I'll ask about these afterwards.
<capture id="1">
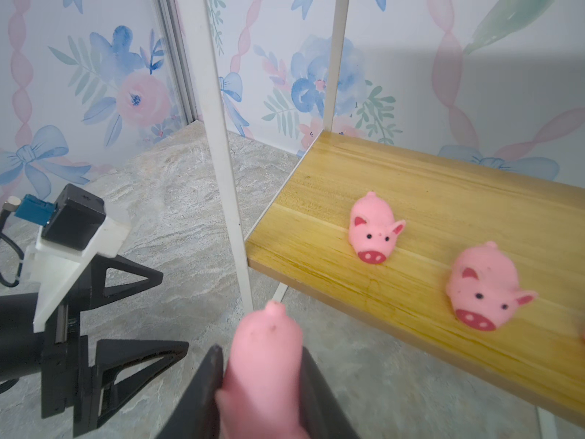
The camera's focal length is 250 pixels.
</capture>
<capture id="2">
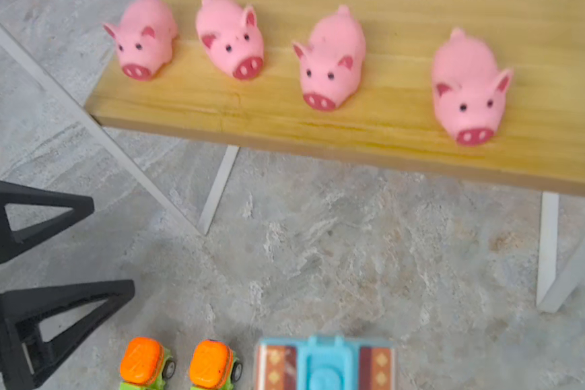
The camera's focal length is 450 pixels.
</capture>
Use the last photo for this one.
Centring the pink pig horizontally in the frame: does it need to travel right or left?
Left
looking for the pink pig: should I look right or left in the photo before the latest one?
Right
